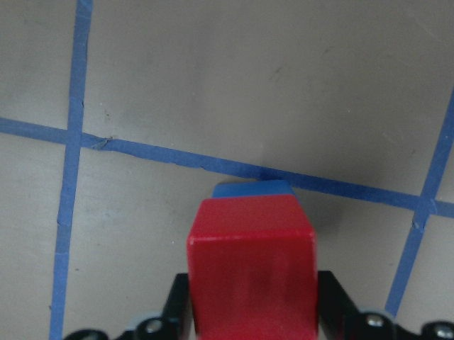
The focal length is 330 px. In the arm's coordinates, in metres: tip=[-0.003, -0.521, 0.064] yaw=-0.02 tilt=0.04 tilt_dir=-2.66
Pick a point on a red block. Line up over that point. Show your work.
Red block: at (252, 272)
Spot straight below the gripper: (252, 288)
Error right in the image ≈ 0.000 m
Error up in the image ≈ 0.021 m
Image right, in the arm's axes = (cos(yaw), sin(yaw)) = (cos(-0.02), sin(-0.02)) = (1.000, -0.020)
Image up, in the arm's axes = (-sin(yaw), cos(yaw)) = (0.020, 1.000)
Move = error right × image right + error up × image up = 0.000 × (1.000, -0.020) + 0.021 × (0.020, 1.000) = (0.000, 0.021) m
Goal = tip + move = (-0.003, -0.521) + (0.000, 0.021) = (-0.003, -0.500) m
Length of the move = √(0.000² + 0.021²) = 0.021 m
Lined up to begin with (within 0.02 m)? 0.021 ≥ 0.02, so no
